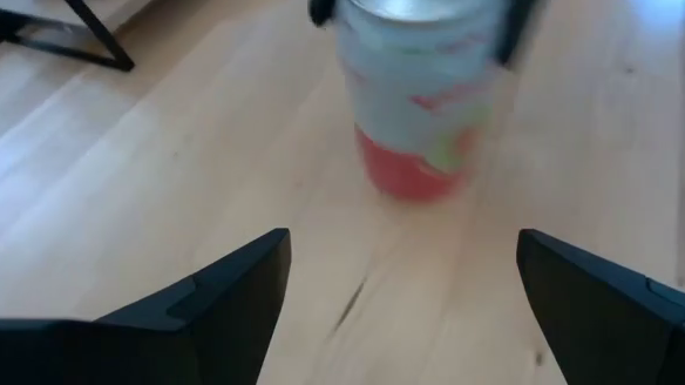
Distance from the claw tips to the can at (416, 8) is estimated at 74 millimetres.
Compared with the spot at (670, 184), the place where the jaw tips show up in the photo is lower.
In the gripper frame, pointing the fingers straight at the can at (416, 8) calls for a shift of 6 millimetres to the right and 65 millimetres up.
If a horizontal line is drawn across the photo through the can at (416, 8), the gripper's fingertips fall below it.
